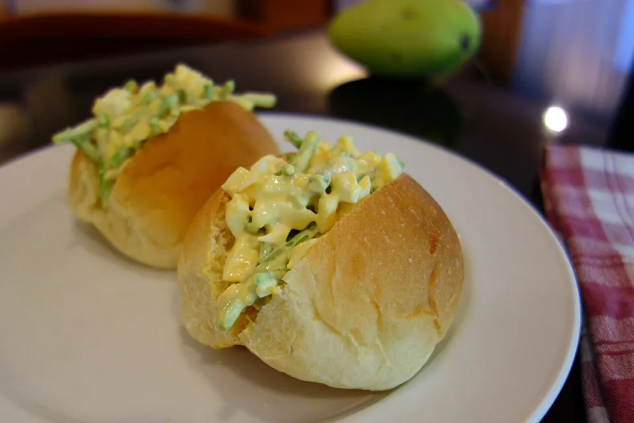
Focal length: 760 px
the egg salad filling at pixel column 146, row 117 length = 82 millimeters
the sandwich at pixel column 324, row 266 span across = 79 millimeters
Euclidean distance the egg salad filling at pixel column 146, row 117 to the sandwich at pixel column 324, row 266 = 105 millimeters
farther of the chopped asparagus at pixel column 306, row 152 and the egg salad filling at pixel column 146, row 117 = the egg salad filling
